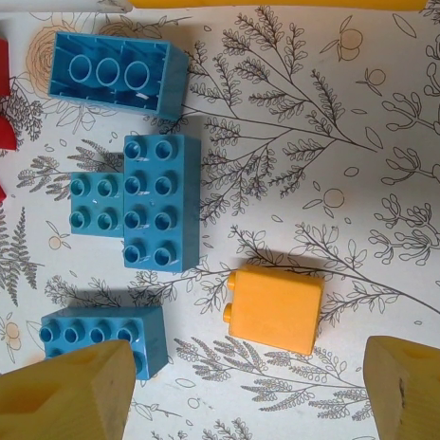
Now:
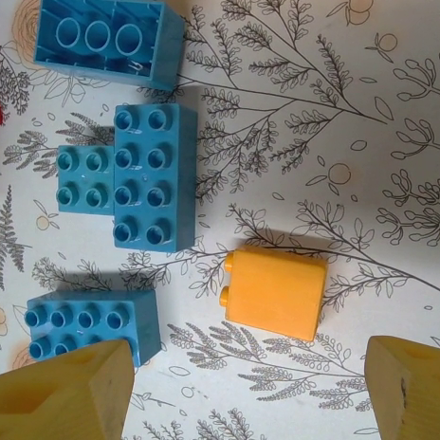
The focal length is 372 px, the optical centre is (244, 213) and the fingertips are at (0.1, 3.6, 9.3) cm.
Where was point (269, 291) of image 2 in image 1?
[269, 308]
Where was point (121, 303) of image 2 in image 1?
[131, 320]
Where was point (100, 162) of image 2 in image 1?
[111, 188]
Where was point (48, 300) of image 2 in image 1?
[61, 316]
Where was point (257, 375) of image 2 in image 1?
[259, 387]
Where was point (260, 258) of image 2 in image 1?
[261, 277]
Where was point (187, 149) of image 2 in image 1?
[191, 175]
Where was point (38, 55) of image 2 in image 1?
[52, 89]
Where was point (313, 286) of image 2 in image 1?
[310, 303]
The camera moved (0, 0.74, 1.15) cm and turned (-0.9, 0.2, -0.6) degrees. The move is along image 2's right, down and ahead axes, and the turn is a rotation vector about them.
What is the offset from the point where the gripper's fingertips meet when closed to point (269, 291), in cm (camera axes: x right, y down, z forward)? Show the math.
Same point in image 1: (269, 308)
Lens distortion: small
Corrected for the turn = (269, 308) rotated by (0.9, -0.2, 0.6) degrees = (267, 302)
Parallax in y = 302 - 291 = 11 px
Pixels from centre = 302 - 213 = 89 px
Depth = (focal length × move down - pixels from centre × move ahead) / parallax = (372 × 0.74 - 89 × 1.15) / 11 = (275.28 - 102.35) / 11 = 172.93 / 11 = 15.7 cm
Right of the camera = (x - centre x) × depth / focal length = (269 - 244) × 15.7 / 372 = 1.1 cm
Down from the camera = (y - centre y) × depth / focal length = (291 - 213) × 15.7 / 372 = 3.3 cm
From the fingertips = (right, down, depth) - fingertips = (1.1, 3.3, 15.7) - (0.1, 3.6, 9.3) = (1.0, -0.3, 6.4) cm
If I closed now, would that point be between the fingertips? no
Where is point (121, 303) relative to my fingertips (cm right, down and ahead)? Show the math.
Same point in image 1: (131, 320)
Lens distortion: small
Corrected for the turn = (131, 320) rotated by (0.9, -0.2, 0.6) degrees = (129, 313)
Parallax in y = 313 - 303 = 10 px
Pixels from centre = 313 - 213 = 100 px
Depth = (focal length × move down - pixels from centre × move ahead) / parallax = (372 × 0.74 - 100 × 1.15) / 10 = (275.28 - 115) / 10 = 160.28 / 10 = 16.0 cm
Right of the camera = (x - centre x) × depth / focal length = (121 - 244) × 16.0 / 372 = -5.3 cm
Down from the camera = (y - centre y) × depth / focal length = (303 - 213) × 16.0 / 372 = 3.9 cm
From the fingertips = (right, down, depth) - fingertips = (-5.3, 3.9, 16.0) - (0.1, 3.6, 9.3) = (-5.4, 0.3, 6.7) cm
If I closed now, would that point be between the fingertips? no
